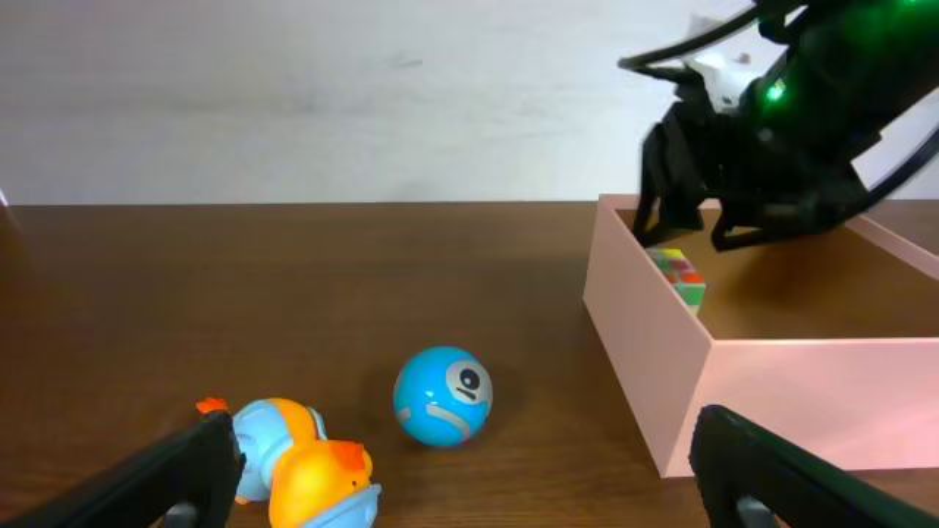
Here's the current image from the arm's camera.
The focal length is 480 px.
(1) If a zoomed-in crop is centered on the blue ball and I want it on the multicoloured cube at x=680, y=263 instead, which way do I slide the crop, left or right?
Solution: Right.
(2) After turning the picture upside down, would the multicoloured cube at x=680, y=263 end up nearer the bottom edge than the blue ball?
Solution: Yes.
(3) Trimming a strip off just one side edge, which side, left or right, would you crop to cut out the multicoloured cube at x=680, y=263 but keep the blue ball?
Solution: Right.
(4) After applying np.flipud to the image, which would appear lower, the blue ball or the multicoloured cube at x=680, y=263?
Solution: The multicoloured cube.
